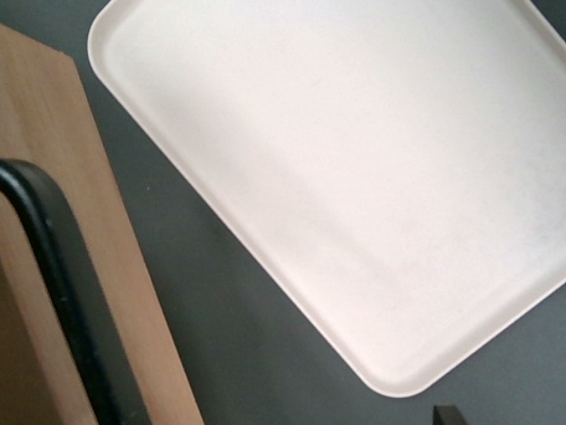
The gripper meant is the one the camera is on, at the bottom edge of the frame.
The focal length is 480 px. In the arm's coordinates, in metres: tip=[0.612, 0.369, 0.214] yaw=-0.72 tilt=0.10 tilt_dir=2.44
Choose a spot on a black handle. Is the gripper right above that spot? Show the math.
Black handle: pixel (76, 323)
Where the gripper would land: (335, 278)
Gap right in the image ~ -0.041 m
Gap up in the image ~ 0.042 m (measured in the arm's xy plane; from this camera angle, the point appears below the landing spot)
Image right, in the arm's axes = (cos(yaw), sin(yaw)) = (cos(-0.72), sin(-0.72)) = (0.752, -0.659)
Image up, in the arm's axes = (-sin(yaw), cos(yaw)) = (0.659, 0.752)
Move = gap right * image right + gap up * image up = -0.041 * (0.752, -0.659) + 0.042 * (0.659, 0.752) = (-0.003, 0.059) m
New position = tip + move = (0.612, 0.369) + (-0.003, 0.059) = (0.609, 0.428) m
Distance to move = sqrt((-0.003)**2 + 0.059**2) = 0.059 m
Lined up (within 0.02 m)? 0.059 >= 0.02, so no
